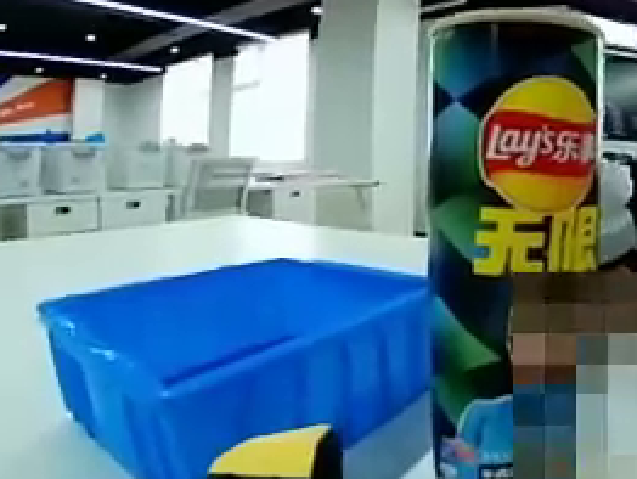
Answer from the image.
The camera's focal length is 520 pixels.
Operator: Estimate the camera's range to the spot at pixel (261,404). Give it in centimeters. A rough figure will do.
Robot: around 21cm
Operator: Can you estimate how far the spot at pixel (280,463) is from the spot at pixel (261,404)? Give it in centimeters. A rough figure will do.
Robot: around 12cm
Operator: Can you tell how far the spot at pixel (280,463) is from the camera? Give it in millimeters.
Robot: around 97mm
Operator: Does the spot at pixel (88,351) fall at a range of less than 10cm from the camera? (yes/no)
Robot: no
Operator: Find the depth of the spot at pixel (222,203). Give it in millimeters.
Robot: around 2965mm
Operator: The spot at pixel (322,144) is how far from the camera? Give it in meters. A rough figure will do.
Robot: around 4.82m
